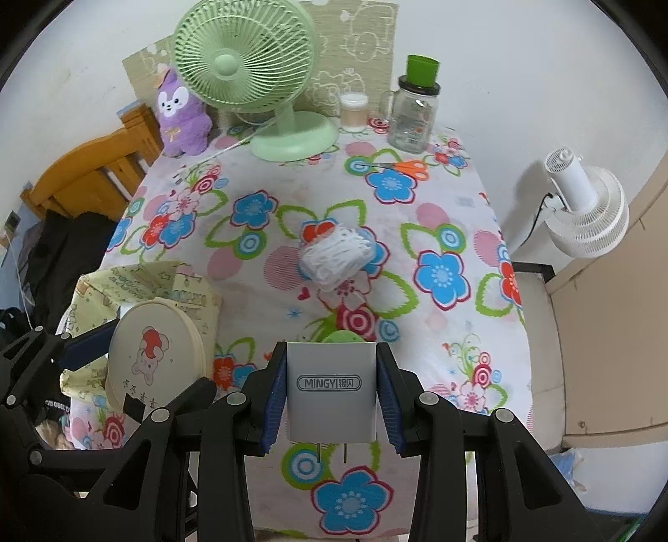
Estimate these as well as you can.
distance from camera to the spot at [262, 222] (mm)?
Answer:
about 357 mm
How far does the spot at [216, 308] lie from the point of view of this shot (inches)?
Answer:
about 11.4 in
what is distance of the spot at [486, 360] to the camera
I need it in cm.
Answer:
about 26.2 cm
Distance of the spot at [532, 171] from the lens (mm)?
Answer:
about 536 mm
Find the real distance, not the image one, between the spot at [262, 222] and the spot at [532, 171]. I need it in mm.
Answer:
about 765 mm
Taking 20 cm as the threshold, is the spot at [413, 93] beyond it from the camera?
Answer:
yes
